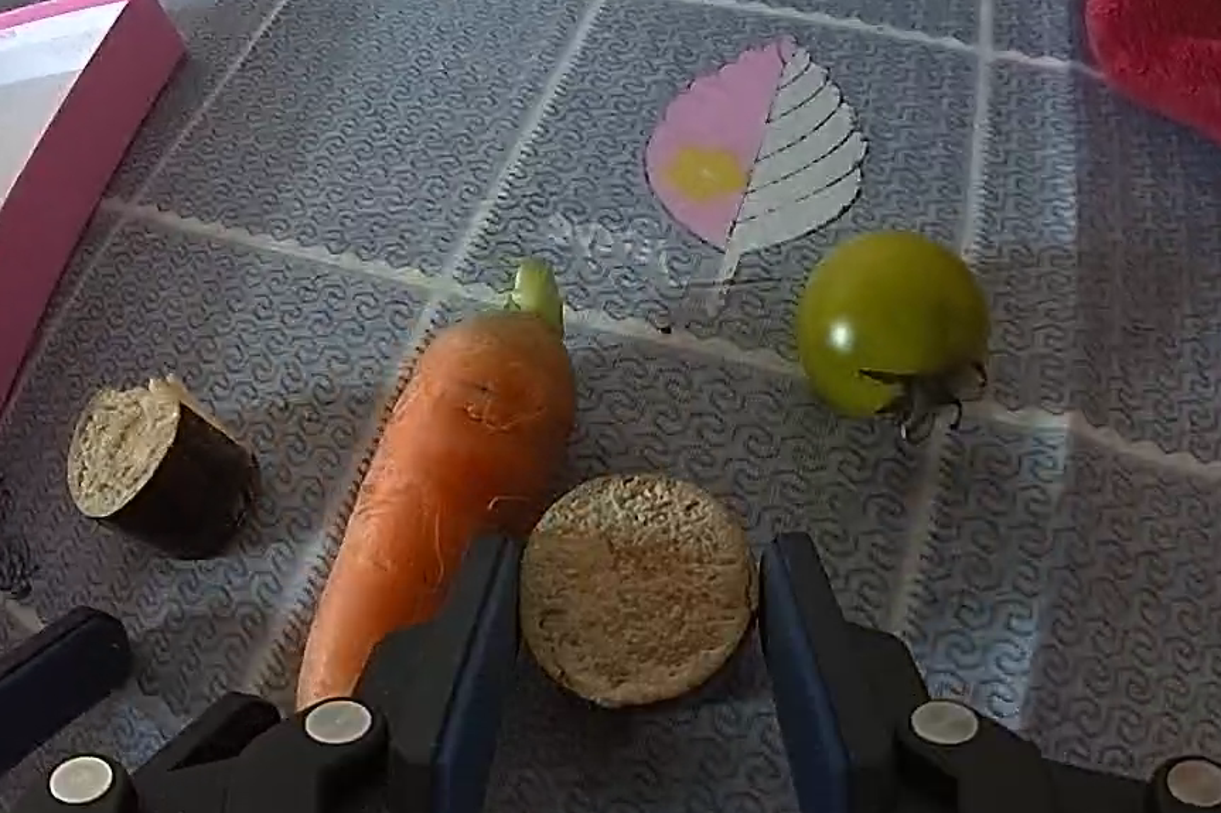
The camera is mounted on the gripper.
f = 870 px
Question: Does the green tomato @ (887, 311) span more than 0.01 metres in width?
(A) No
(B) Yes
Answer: B

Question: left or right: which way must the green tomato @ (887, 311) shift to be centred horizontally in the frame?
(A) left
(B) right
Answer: A

